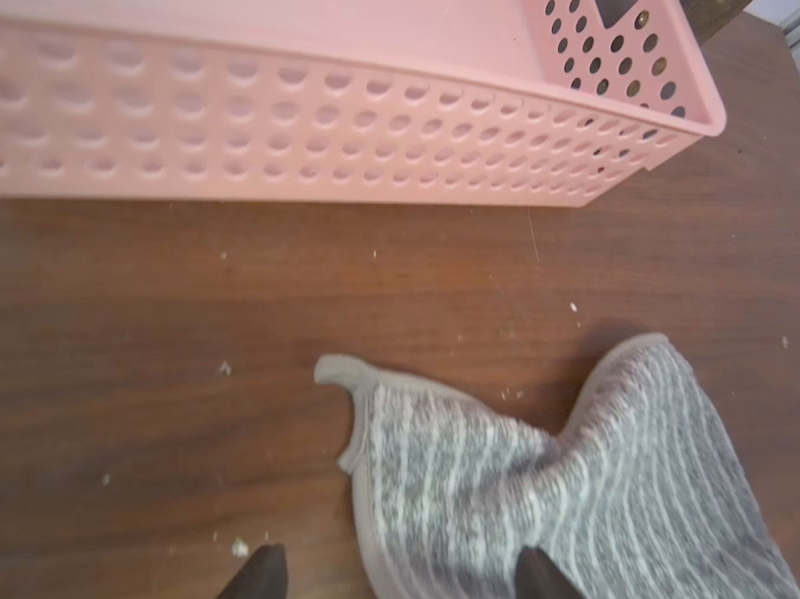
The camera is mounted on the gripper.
Which way should the cloth at x=627, y=494 slide to get farther from the centre of the photo, left or right?
A. right
B. left
A
To put the cloth at x=627, y=494 at the image centre by sliding the object itself, should it move left or right?
A. left
B. right
A
